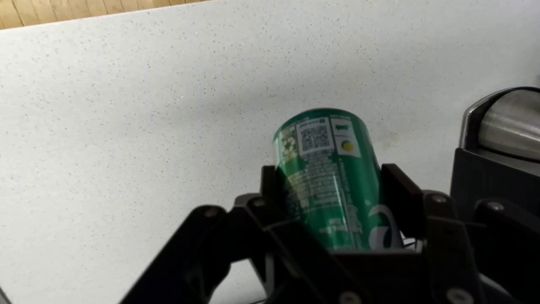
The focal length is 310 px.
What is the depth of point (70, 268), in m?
0.564
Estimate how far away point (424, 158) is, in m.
0.662
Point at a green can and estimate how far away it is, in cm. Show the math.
Location: (329, 171)
Endpoints: (284, 200), (379, 171)
Span in pixels = sqrt((379 - 284)^2 + (200 - 171)^2) = 99 px
Actual span: about 4.9 cm
Depth = focal length * actual span / span in pixels = 310 * 4.9 / 99 = 15.3 cm
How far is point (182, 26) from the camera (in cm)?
45.9
